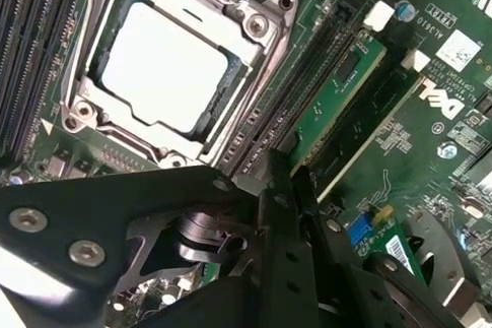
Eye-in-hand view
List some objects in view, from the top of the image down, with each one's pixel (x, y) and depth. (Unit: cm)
- blue silver capacitor: [405, 11], 14.5 cm
- blue silver capacitor: [21, 177], 19.6 cm

